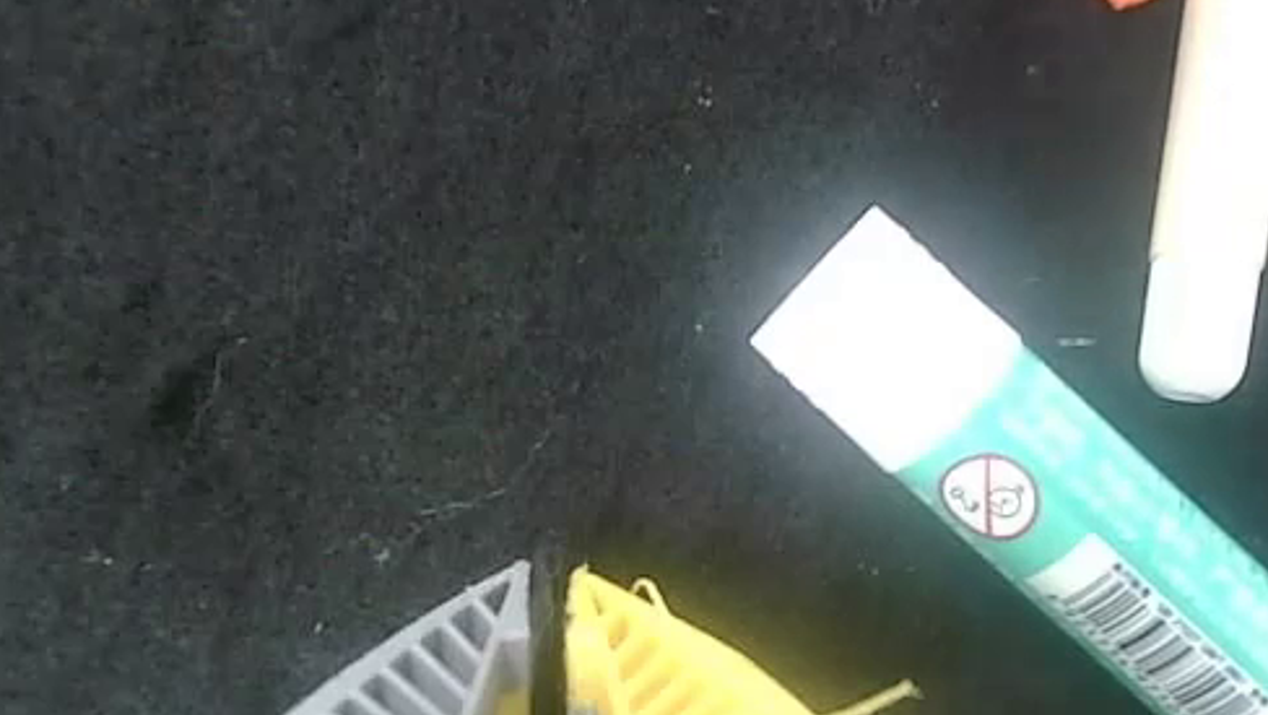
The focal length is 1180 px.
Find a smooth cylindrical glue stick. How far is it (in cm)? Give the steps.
Pixel: (1097, 523)
Endpoints: (1042, 610), (1166, 476)
Apparent size = √((1166 − 1042)² + (610 − 476)²) = 183 px
Real size ≈ 1.8 cm
Depth = focal length × real size / apparent size = 1180 × 1.8 / 183 = 11.6 cm
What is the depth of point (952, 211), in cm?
14.0
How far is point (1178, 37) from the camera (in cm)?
14.3
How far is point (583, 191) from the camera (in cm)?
13.8
